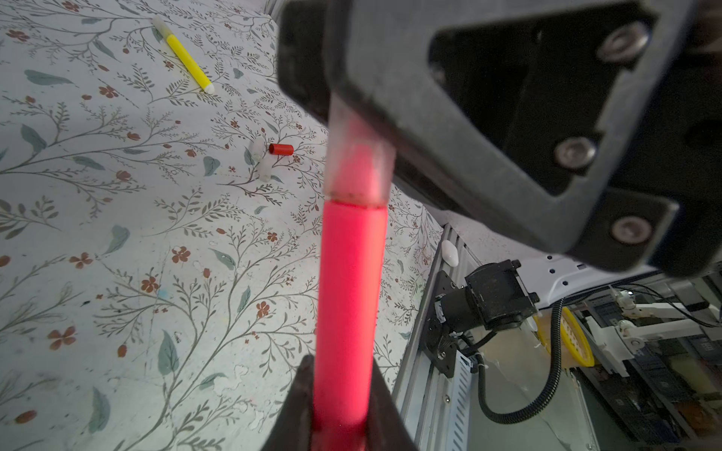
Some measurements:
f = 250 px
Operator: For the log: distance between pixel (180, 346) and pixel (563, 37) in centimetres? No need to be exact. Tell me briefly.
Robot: Pixel (180, 346) and pixel (563, 37) are 28 cm apart.
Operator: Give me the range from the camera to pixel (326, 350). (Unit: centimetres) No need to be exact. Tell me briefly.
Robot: The camera sees pixel (326, 350) at a depth of 6 cm.
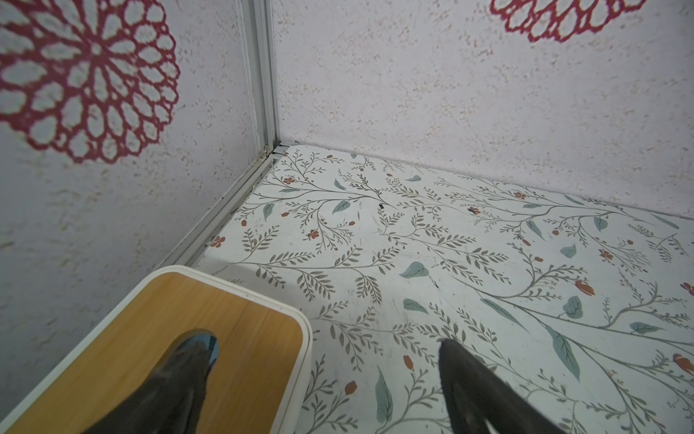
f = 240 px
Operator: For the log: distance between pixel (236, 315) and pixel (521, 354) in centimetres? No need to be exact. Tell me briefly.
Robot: Pixel (236, 315) and pixel (521, 354) are 23 cm apart.
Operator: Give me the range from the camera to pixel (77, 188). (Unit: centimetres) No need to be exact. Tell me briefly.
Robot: The camera sees pixel (77, 188) at a depth of 21 cm.
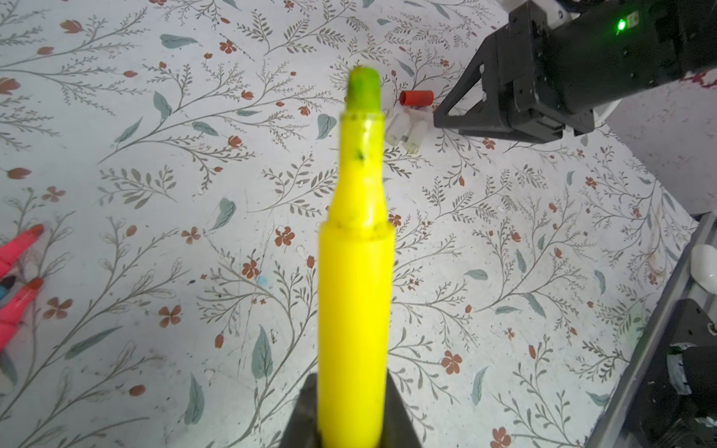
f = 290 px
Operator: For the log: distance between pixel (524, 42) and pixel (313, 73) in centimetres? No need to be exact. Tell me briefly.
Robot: Pixel (524, 42) and pixel (313, 73) are 21 cm apart.
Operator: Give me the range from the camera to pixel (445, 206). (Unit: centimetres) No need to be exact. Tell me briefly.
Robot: The camera sees pixel (445, 206) at a depth of 31 cm.
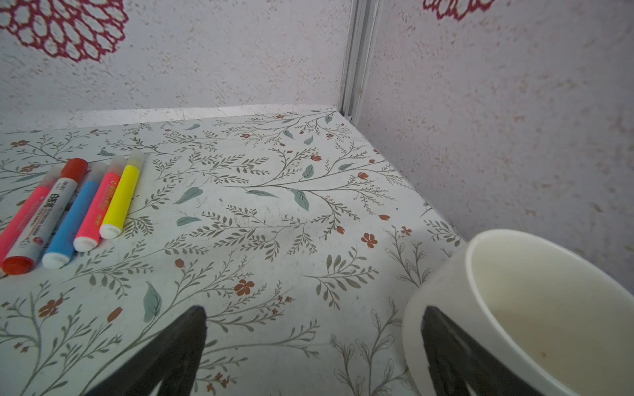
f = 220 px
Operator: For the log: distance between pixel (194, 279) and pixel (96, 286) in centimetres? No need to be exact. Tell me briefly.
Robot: Pixel (194, 279) and pixel (96, 286) are 7 cm apart.
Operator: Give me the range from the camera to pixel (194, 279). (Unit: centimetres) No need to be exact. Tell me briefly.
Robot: The camera sees pixel (194, 279) at a depth of 19 cm.
